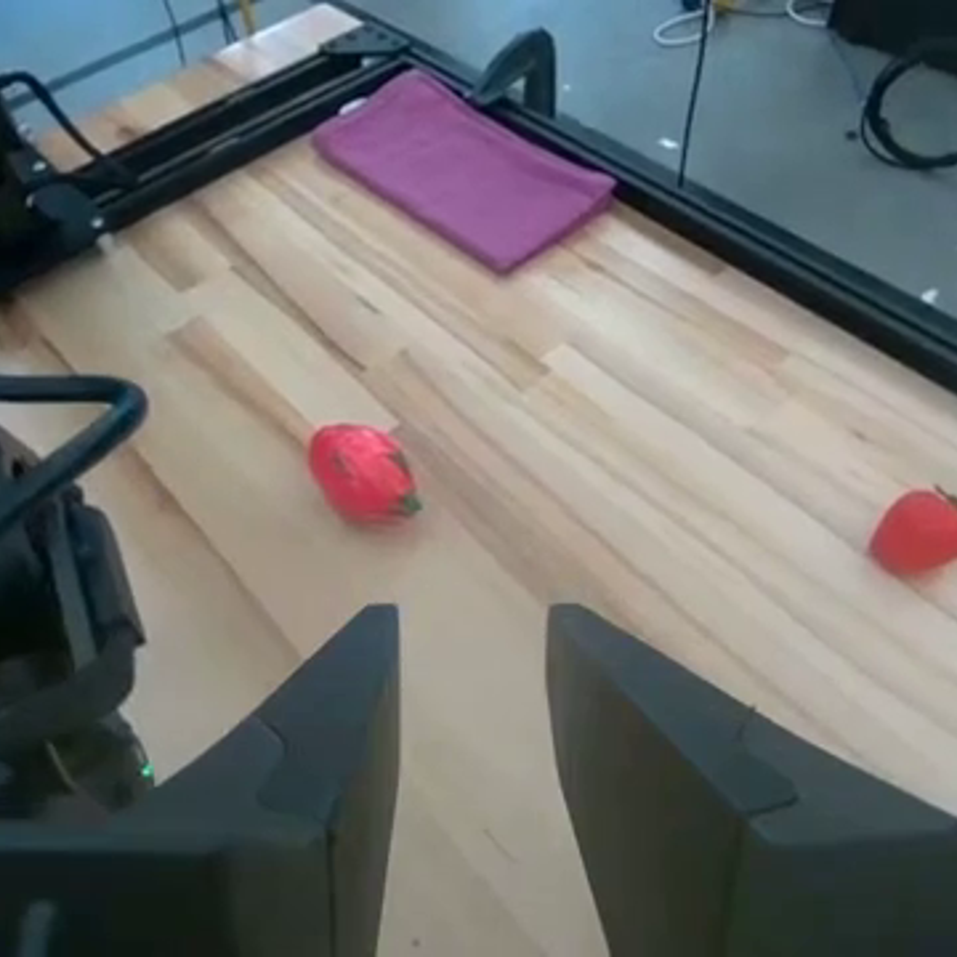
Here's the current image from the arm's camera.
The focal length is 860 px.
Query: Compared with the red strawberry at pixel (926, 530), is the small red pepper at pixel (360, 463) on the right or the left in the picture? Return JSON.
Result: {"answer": "left"}
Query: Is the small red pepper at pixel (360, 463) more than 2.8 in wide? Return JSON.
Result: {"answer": false}
